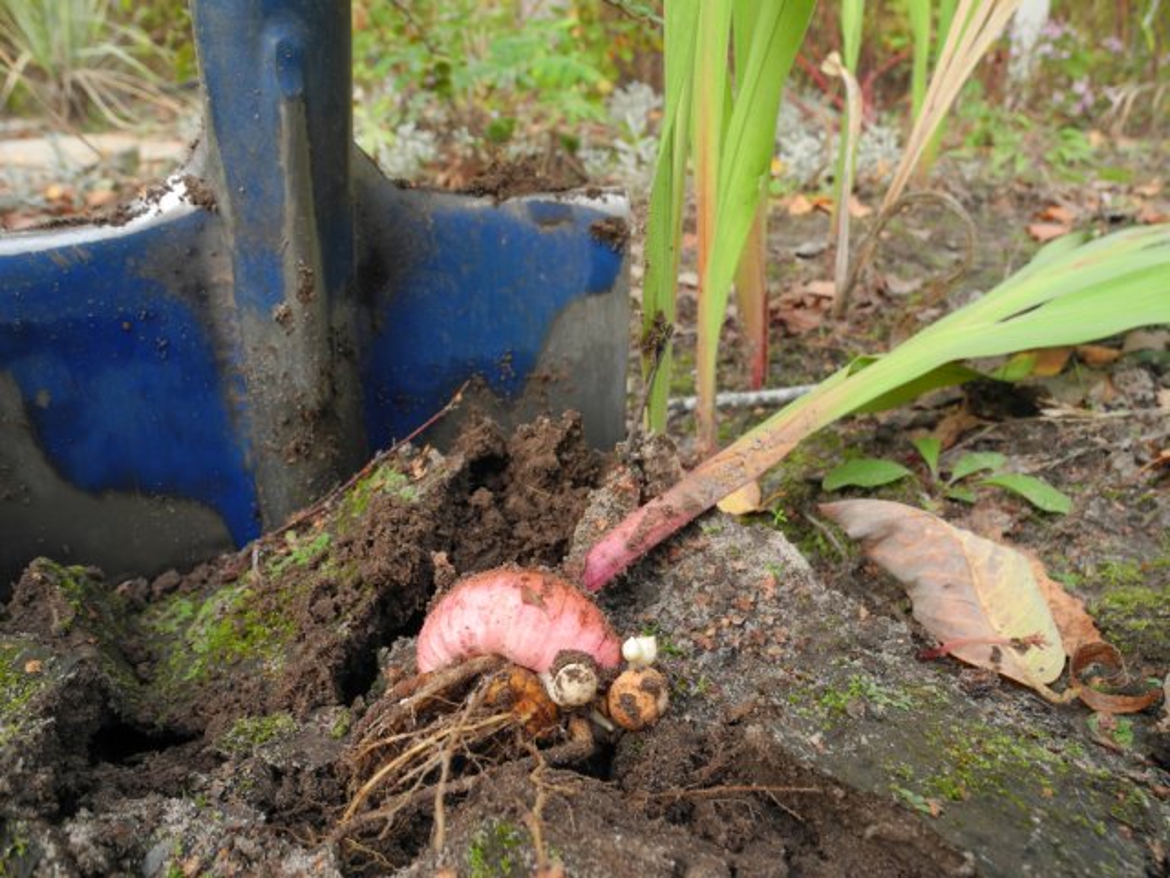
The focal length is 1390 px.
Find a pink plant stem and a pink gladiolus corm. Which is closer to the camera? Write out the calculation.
Pink plant stem: pixel (704, 489), depth ≈ 37.4 cm
Pink gladiolus corm: pixel (516, 622), depth ≈ 32.2 cm
Compare the depths: 32.2 < 37.4
Closer to the camera: pink gladiolus corm
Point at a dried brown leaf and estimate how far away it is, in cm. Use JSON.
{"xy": [962, 589], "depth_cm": 36.2}
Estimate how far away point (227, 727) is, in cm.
34.0
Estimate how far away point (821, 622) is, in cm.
34.8
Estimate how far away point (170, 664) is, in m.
0.37
